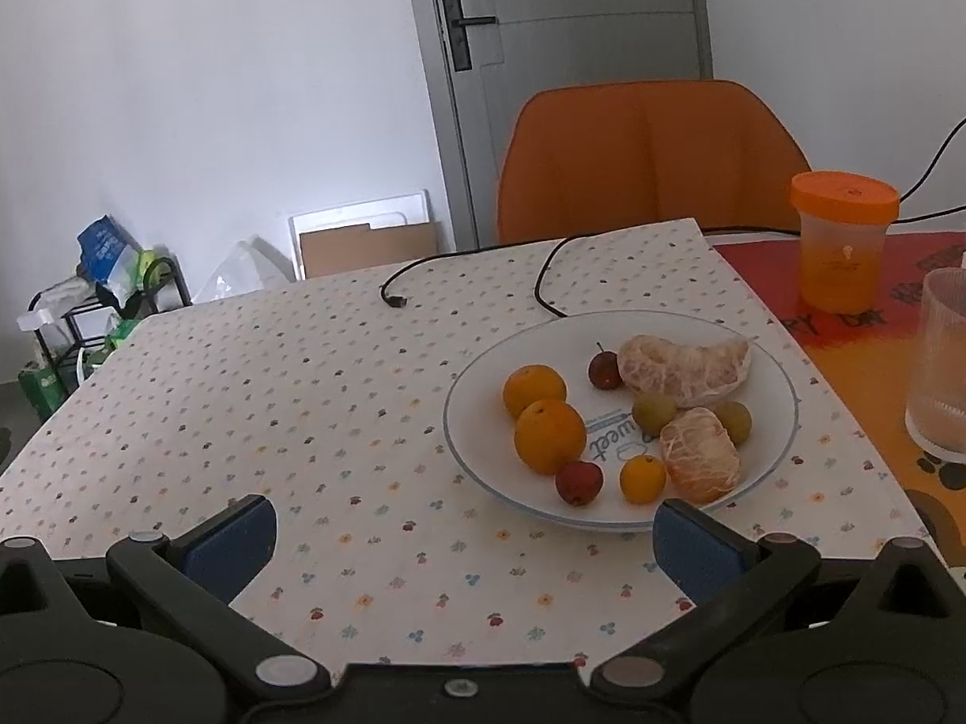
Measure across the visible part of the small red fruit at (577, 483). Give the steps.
Real size ≈ 2.5 cm
Opposite edges: (563, 498), (596, 465)
Apparent size = √((596 − 563)² + (498 − 465)²) = 47 px
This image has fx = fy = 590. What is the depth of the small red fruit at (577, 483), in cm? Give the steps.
Distance from the camera = focal length × real size / apparent size = 590 × 2.5 / 47 = 31.4 cm
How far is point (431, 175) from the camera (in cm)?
180.9
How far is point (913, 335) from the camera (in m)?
0.398
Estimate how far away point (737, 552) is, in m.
0.090
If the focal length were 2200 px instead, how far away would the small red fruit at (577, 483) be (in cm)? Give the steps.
Distance from the camera = focal length × real size / apparent size = 2200 × 2.5 / 47 = 117.0 cm
